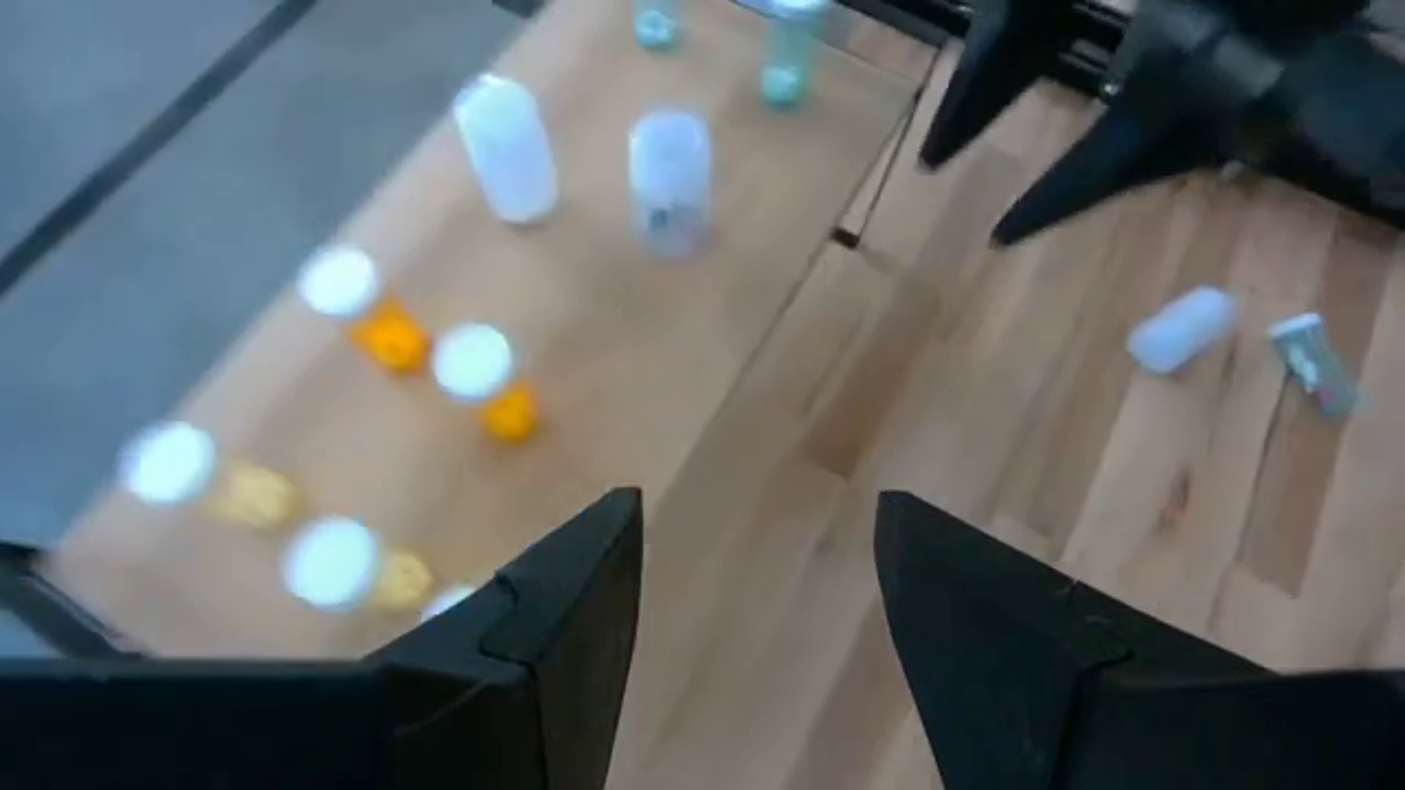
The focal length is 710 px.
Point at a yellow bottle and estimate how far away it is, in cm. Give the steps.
Position in the image: (475, 374)
Endpoints: (469, 402), (513, 359)
Apparent size = sqrt((513 - 469)^2 + (402 - 359)^2) = 62 px
Real size: about 2.0 cm
Depth = focal length * real size / apparent size = 710 * 2.0 / 62 = 22.9 cm
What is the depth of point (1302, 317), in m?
0.464
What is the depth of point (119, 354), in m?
1.369
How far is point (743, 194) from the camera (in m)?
0.336
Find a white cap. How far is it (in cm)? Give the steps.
Position in the image: (167, 461)
Endpoints: (119, 463), (216, 463)
Apparent size = 216 - 119 = 97 px
Real size: about 3.0 cm
Depth = focal length * real size / apparent size = 710 * 3.0 / 97 = 22.0 cm
